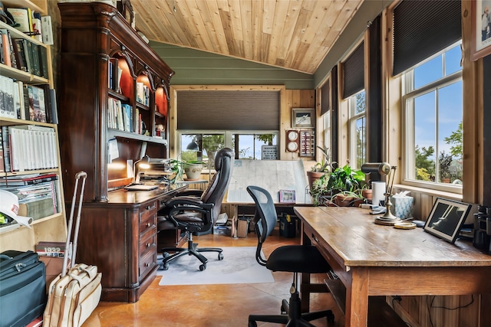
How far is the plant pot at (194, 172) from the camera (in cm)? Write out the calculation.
Opposite edges: (184, 169), (202, 169)
Physical size ≈ 28.1 cm
Size in pixels = 202 - 184 = 18 px
Focal length ≈ 300 px
Depth = focal length · physical size / size in pixels = 300 · 28.1 / 18 = 468.3 cm
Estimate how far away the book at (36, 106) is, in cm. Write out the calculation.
Opposite edges: (35, 86), (37, 121)
Physical size ≈ 25.1 cm
Size in pixels = √((37 - 35)² + (121 - 86)²) = 35 px
Depth = focal length · physical size / size in pixels = 300 · 25.1 / 35 = 215.1 cm
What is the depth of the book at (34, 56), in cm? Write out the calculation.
Opposite edges: (32, 42), (35, 75)
Physical size ≈ 22.6 cm
Size in pixels = √((35 - 32)² + (75 - 42)²) = 33 px
Depth = focal length · physical size / size in pixels = 300 · 22.6 / 33 = 205.5 cm
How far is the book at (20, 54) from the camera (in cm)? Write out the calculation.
Opposite edges: (18, 38), (22, 70)
Physical size ≈ 21.2 cm
Size in pixels = √((22 - 18)² + (70 - 38)²) = 32 px
Depth = focal length · physical size / size in pixels = 300 · 21.2 / 32 = 198.8 cm
